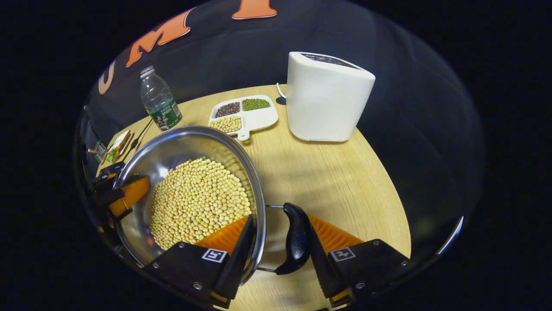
A straight line from the soybeans seen at (198, 194) to the spot at (209, 131) would be 94 mm long.
The distance from the camera to the spot at (339, 140) exceeds that to the spot at (209, 131) by 51 mm.
The vector from the white toaster seen at (327, 97) to the spot at (294, 199) has a length of 151 mm.
Between the white toaster seen at (327, 97) and the spot at (341, 164), the one more in the foreground is the white toaster seen at (327, 97).
The straight-line distance between the spot at (306, 131) and the spot at (219, 161) is 137 mm.
Between the spot at (339, 140) and the spot at (341, 164), the distance is 50 mm.
The distance from the camera to the soybeans seen at (198, 194) comes out to 167 mm.
In camera coordinates, the spot at (189, 213) has a depth of 152 mm.
